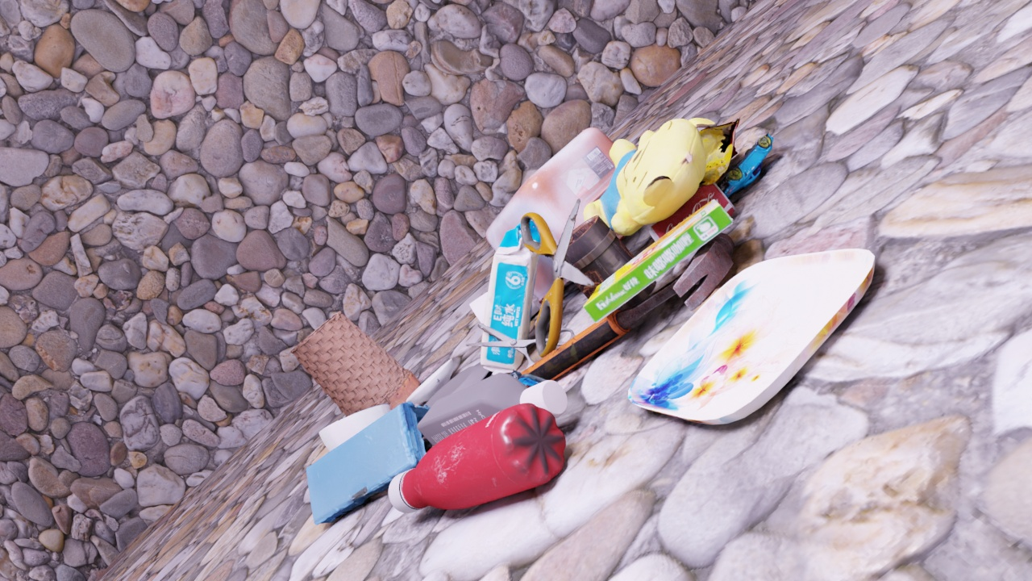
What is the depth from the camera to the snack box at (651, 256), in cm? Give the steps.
Edges: (586, 312), (725, 210)
True span across the line of sight: about 18.3 cm
Span in pixels = sqrt((725 - 586)^2 + (312 - 210)^2) = 172 px
Focal length: about 740 px
Distance = focal length * true span / span in pixels = 740 * 18.3 / 172 = 78.7 cm
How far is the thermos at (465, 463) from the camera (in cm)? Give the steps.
Edges: (387, 493), (563, 433)
True span across the line of sight: about 18.2 cm
Span in pixels = sqrt((563 - 387)^2 + (493 - 433)^2) = 186 px
Distance = focal length * true span / span in pixels = 740 * 18.2 / 186 = 72.4 cm
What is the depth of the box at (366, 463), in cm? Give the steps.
Edges: (308, 489), (427, 409)
True span across the line of sight: about 20.2 cm
Span in pixels = sqrt((427 - 308)^2 + (489 - 409)^2) = 143 px
Distance = focal length * true span / span in pixels = 740 * 20.2 / 143 = 104.5 cm
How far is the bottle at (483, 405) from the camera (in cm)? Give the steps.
Edges: (418, 425), (564, 390)
True span across the line of sight: about 15.3 cm
Span in pixels = sqrt((564 - 418)^2 + (425 - 390)^2) = 150 px
Distance = focal length * true span / span in pixels = 740 * 15.3 / 150 = 75.5 cm
